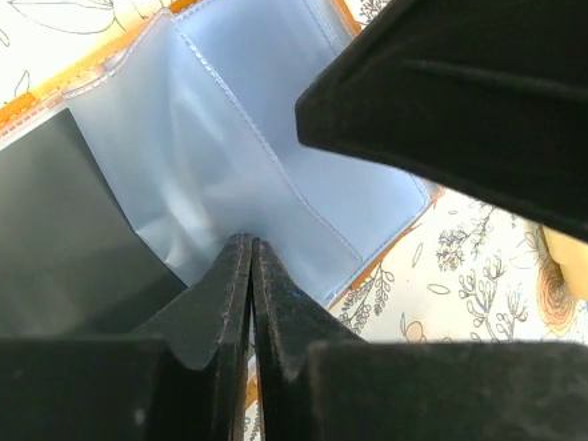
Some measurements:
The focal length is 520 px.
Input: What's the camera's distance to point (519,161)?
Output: Approximately 96 millimetres
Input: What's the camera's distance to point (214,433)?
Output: Approximately 56 millimetres
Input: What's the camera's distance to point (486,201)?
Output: Approximately 102 millimetres
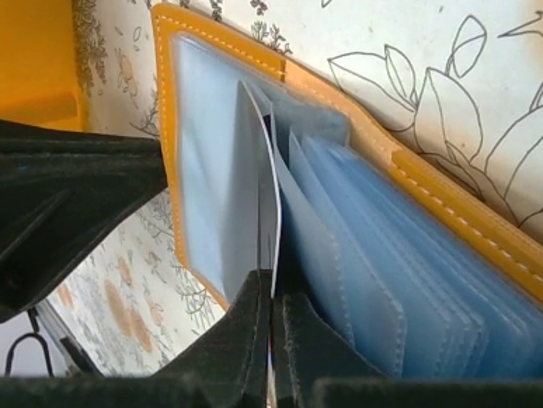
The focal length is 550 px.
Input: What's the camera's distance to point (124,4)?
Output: Approximately 203 millimetres
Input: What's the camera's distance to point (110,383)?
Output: Approximately 34 millimetres
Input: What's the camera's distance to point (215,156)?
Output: Approximately 165 millimetres
